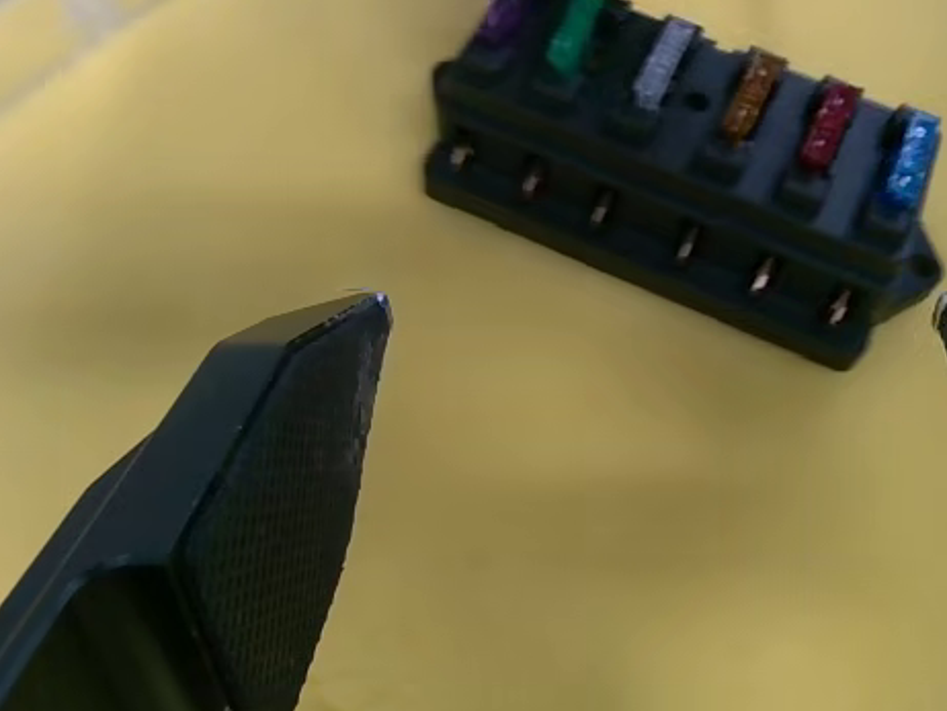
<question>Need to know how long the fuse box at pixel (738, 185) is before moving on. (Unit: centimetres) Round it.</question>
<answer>Somewhere around 11 centimetres.</answer>
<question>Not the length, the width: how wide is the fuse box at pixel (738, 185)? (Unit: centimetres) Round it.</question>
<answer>My estimate is 5 centimetres.</answer>
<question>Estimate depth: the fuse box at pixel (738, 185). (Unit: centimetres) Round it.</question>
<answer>About 15 centimetres from the camera.</answer>
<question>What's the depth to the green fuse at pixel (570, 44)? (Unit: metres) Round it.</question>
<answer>I'd say 0.15 metres.</answer>
